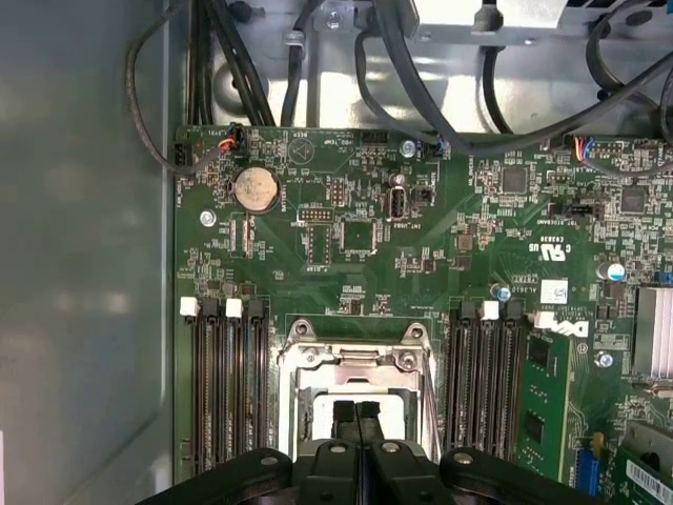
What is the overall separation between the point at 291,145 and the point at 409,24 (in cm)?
8.9

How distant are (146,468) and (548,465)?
17.6 centimetres

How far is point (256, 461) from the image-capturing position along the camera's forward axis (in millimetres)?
105

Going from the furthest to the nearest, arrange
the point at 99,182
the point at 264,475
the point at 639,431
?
the point at 639,431
the point at 99,182
the point at 264,475

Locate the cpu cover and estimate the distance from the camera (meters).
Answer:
[353,359], 0.198 meters

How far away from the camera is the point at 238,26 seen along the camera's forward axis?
211 millimetres

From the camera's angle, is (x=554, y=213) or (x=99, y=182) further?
(x=554, y=213)

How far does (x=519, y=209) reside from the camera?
0.656 feet

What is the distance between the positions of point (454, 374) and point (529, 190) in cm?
9.5

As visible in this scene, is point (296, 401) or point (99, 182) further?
point (296, 401)

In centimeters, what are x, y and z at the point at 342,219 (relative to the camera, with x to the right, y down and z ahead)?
(0.4, -1.8, 20.1)

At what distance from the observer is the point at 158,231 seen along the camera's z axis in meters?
0.189

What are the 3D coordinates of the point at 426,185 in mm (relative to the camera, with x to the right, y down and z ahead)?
(44, -34, 200)

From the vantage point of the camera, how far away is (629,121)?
8.24 inches

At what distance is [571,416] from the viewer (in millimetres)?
205

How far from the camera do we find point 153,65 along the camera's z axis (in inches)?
6.96

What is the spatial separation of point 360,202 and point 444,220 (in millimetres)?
41

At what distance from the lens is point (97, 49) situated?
137 mm
